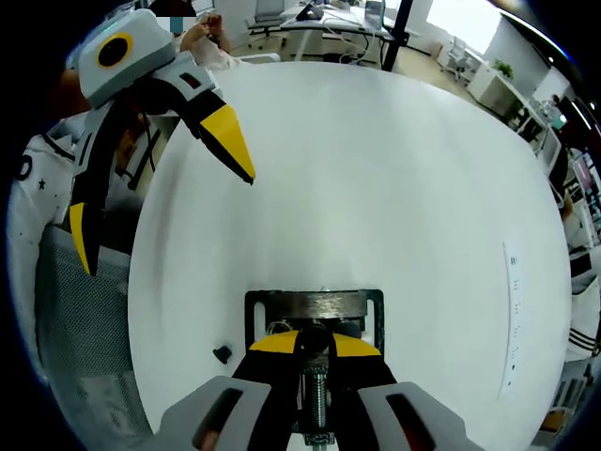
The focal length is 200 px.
Input: Could you tell me how far apart point <312, 182> and the dark stopper near <312, 339> really are (millimeters)?
Output: around 177 mm
Input: Between the dark stopper near <312, 339> and point <219, 228>, which is nearer the lens?
Output: the dark stopper near <312, 339>
Input: What depth would a depth sensor at the camera report for point <448, 170> (millimeters)?
Output: around 254 mm
Input: distance camera point <312, 182>
Report lengths in millimeters.
Output: around 233 mm
Input: Tell me the distance from the viewpoint to point <241, 298>. Report lengths in millimeters.
Output: around 190 mm
Input: what is distance of point <423, 320> to the camera
Report lengths in millimeters.
Output: around 187 mm
